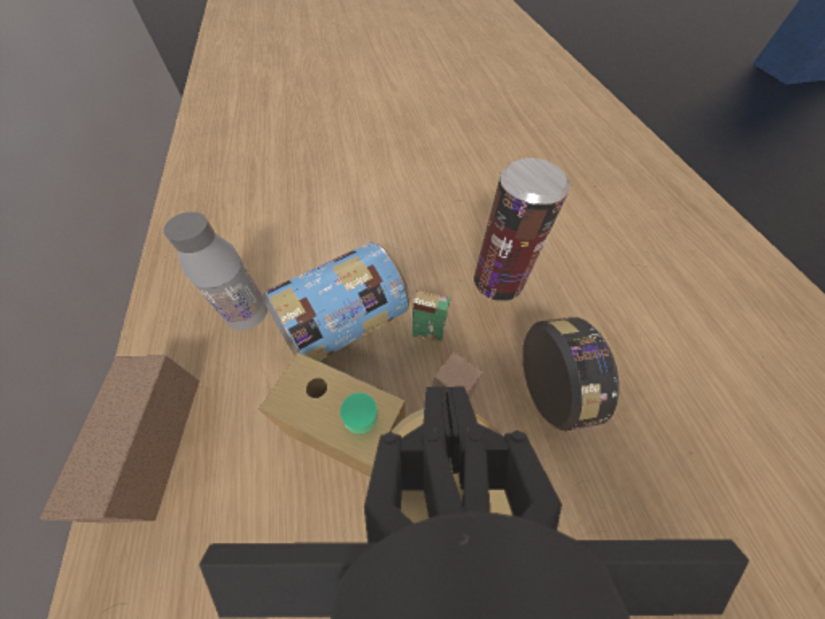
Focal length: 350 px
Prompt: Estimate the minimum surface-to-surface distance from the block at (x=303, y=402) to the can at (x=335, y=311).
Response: 0.3 inches

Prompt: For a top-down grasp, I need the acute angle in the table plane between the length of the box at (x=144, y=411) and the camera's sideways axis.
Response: 88°

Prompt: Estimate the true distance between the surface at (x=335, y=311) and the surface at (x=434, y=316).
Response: 3.3 inches

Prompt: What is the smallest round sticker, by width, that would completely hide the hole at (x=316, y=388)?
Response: 0.6 inches

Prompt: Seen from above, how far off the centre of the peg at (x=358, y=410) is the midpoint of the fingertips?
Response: 2.0 inches

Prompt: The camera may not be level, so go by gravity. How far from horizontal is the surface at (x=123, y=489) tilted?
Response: 89°

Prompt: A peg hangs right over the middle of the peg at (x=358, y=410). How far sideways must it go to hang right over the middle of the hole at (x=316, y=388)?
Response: 1.4 inches

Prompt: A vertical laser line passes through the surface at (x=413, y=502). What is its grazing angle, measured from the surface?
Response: 90°

